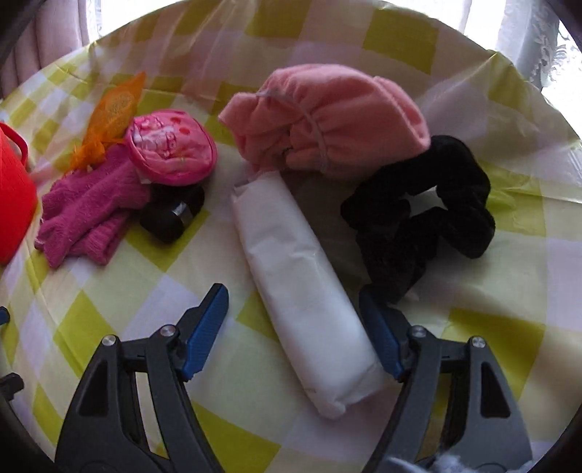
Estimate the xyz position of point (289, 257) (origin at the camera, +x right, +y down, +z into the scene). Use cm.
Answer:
(-0.2, 1.4, 9.9)

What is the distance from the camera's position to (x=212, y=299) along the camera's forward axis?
96 mm

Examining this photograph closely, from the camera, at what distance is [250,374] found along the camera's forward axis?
0.305ft

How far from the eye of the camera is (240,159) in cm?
15.7

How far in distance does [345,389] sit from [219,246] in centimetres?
10.7

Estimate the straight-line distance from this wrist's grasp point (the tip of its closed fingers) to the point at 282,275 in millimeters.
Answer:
36

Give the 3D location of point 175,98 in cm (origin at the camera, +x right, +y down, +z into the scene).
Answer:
(-12.0, -12.9, 17.4)

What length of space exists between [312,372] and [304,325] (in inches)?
0.80

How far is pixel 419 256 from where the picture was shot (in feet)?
0.296

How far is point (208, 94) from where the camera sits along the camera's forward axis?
6.57 inches

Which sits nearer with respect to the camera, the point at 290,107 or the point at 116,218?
the point at 290,107

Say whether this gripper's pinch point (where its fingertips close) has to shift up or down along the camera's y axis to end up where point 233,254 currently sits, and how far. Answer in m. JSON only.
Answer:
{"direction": "up", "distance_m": 0.019}

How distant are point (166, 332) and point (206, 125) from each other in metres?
0.163

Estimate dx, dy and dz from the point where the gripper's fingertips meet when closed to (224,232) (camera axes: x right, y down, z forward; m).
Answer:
(-0.046, -0.033, 0.011)

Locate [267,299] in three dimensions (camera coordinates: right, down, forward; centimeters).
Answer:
(-1.2, 3.3, 9.7)

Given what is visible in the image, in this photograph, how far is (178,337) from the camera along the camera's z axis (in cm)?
6.9

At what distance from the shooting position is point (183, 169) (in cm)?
12.5

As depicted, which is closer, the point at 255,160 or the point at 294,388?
the point at 294,388

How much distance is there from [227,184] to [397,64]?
0.154 metres

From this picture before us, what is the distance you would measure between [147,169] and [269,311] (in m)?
0.108

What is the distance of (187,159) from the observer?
12.7 cm

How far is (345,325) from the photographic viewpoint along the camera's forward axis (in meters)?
0.080

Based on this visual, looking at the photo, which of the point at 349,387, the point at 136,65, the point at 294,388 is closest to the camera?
the point at 349,387

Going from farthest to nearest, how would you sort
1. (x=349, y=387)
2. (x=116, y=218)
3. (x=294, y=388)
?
(x=116, y=218)
(x=294, y=388)
(x=349, y=387)

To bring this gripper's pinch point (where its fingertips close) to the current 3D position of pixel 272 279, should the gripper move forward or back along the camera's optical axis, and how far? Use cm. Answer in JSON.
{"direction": "back", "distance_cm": 3.1}

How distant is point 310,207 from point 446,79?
0.465ft

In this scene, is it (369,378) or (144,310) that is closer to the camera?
(369,378)
